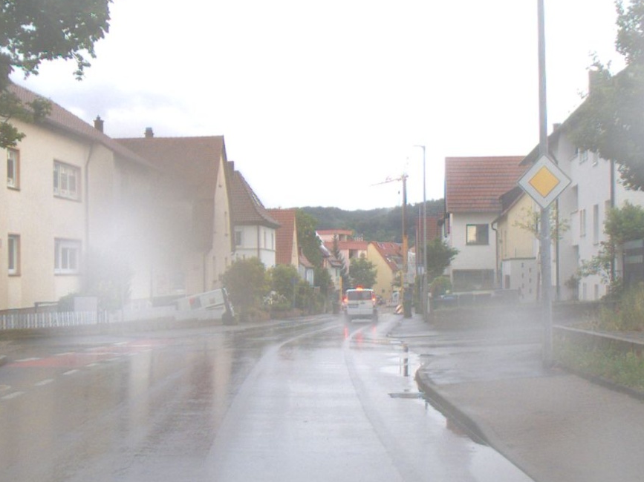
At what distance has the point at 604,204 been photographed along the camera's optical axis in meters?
41.0

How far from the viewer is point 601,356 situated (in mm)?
16155

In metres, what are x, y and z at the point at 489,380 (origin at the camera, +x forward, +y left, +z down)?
(17.94, -2.50, 1.99)

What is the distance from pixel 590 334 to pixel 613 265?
2082 cm

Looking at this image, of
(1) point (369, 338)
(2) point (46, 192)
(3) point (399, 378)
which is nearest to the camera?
(3) point (399, 378)

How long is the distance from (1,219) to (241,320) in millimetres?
27686

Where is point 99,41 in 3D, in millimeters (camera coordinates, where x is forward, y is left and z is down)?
(15714, 2924, -2498)

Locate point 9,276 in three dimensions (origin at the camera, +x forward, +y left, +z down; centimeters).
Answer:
(3955, 1037, 114)

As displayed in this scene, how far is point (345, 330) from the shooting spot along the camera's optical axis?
6757 cm

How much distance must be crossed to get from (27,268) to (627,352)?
2919 cm

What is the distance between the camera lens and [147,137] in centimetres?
7505

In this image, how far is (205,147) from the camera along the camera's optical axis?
74.1 metres

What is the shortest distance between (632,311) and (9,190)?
2451 centimetres

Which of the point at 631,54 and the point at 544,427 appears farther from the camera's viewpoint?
the point at 631,54

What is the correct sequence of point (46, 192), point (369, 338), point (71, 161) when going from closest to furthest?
point (46, 192)
point (71, 161)
point (369, 338)

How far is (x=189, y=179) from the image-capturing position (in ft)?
237

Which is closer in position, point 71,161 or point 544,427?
point 544,427

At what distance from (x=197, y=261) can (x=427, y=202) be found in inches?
2075

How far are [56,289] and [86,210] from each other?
525cm

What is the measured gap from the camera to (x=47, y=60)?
52.3 ft

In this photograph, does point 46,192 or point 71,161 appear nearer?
point 46,192

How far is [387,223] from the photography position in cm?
1818

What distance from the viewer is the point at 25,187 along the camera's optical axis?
41413 millimetres
